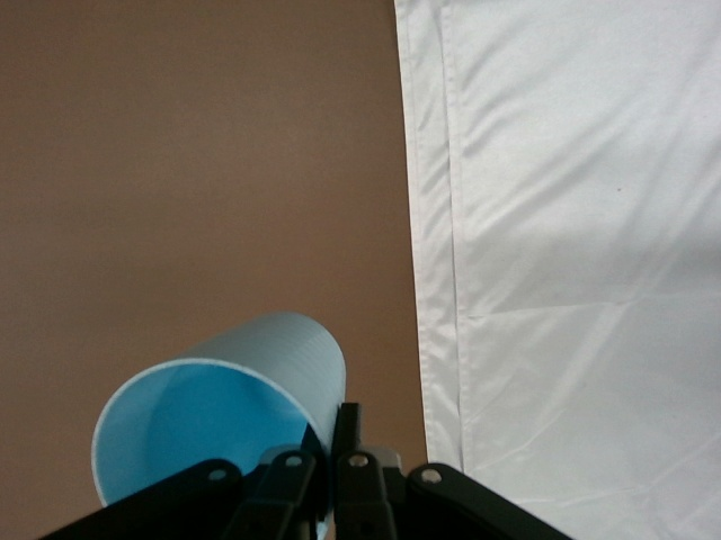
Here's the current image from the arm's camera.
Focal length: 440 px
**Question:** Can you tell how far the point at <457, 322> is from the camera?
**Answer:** The point at <457, 322> appears at a camera distance of 478 mm.

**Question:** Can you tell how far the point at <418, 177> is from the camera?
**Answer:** The point at <418, 177> appears at a camera distance of 442 mm.

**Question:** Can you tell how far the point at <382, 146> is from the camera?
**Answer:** The point at <382, 146> appears at a camera distance of 439 mm.

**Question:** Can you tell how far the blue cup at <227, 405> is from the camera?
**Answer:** The blue cup at <227, 405> appears at a camera distance of 195 mm.

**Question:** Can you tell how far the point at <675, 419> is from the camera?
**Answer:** The point at <675, 419> appears at a camera distance of 473 mm.

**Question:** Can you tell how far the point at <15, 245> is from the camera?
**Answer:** The point at <15, 245> appears at a camera distance of 532 mm.

